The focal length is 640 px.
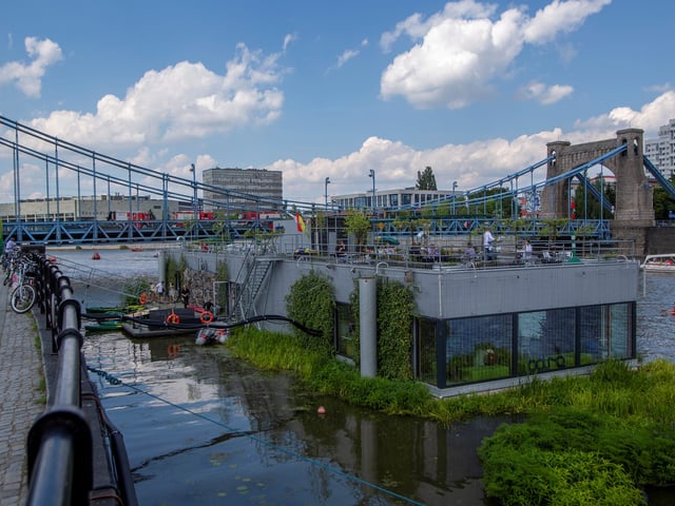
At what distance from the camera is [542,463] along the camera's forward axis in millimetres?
11809

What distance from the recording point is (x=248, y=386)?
20.1 meters

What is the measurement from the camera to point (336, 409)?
17391 mm

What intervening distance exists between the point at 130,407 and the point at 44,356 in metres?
8.77

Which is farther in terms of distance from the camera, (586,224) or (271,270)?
(586,224)

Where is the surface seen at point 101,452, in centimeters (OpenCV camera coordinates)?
(-153, 129, 414)

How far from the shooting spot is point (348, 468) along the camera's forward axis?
13.5m

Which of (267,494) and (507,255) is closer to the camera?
(267,494)

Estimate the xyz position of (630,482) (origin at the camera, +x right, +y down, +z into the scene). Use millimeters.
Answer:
(5328, 4176, 11598)

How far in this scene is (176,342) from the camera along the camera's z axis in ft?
91.3

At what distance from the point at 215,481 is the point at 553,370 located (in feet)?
35.1

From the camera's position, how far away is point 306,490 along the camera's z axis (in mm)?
12323

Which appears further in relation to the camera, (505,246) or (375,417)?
(505,246)

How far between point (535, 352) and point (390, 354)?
4.26 metres

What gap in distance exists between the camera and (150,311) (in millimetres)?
32234

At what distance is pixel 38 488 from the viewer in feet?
4.10

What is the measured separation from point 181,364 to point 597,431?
15287 millimetres

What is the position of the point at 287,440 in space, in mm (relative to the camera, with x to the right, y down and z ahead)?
(-1201, 4487, 15311)

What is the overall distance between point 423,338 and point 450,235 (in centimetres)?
4439

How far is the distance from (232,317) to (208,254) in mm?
6018

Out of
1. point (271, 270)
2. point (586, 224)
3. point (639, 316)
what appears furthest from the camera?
point (586, 224)

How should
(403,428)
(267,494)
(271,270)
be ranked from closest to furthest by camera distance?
(267,494) → (403,428) → (271,270)

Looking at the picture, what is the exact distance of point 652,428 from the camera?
44.6 ft
